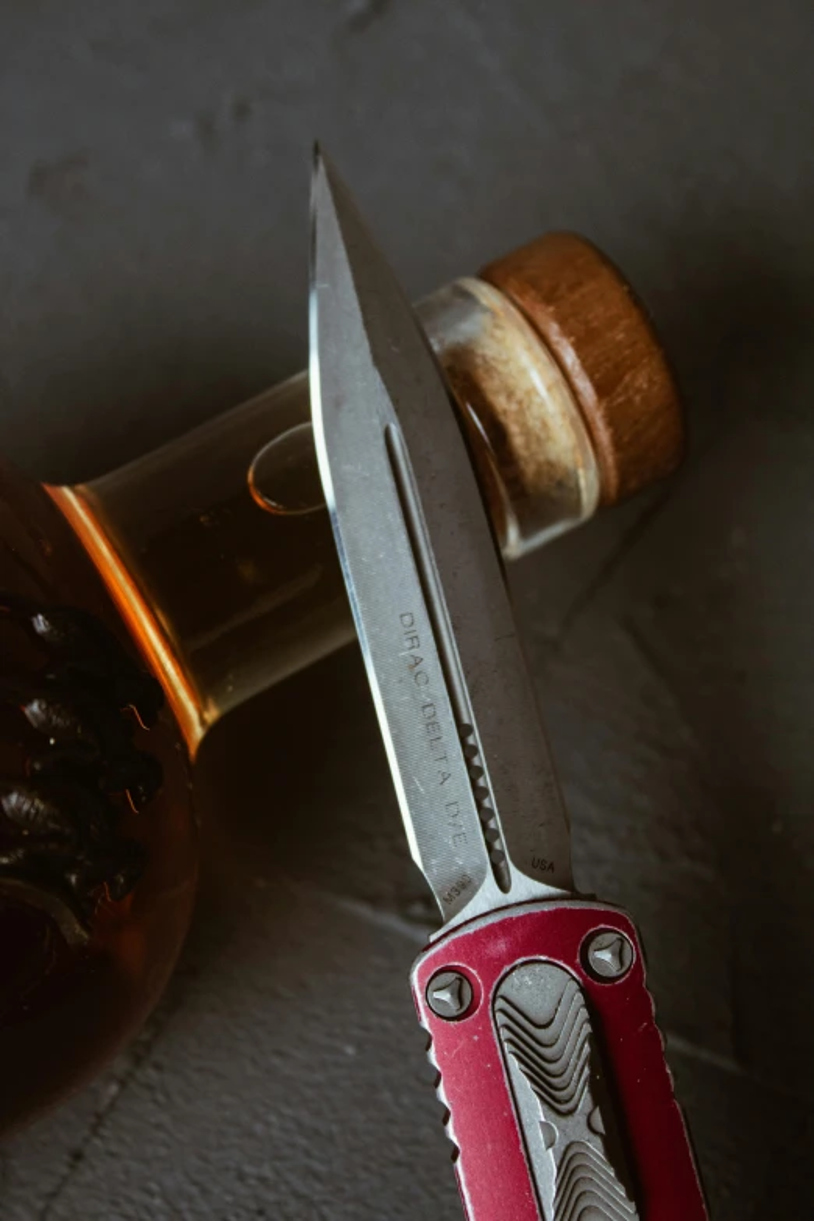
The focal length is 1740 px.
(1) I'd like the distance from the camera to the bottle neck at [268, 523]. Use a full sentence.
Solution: The bottle neck at [268, 523] has a depth from the camera of 22.2cm.
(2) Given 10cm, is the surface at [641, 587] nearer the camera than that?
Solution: No
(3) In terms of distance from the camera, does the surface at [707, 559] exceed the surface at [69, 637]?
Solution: Yes
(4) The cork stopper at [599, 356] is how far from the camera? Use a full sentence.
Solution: The cork stopper at [599, 356] appears at a camera distance of 21.6cm.
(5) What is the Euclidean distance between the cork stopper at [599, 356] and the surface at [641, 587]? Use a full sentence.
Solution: Going straight from the cork stopper at [599, 356] to the surface at [641, 587] covers 4.8cm.
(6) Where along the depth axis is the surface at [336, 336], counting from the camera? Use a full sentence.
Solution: The camera's distance to the surface at [336, 336] comes out to 20.8cm.
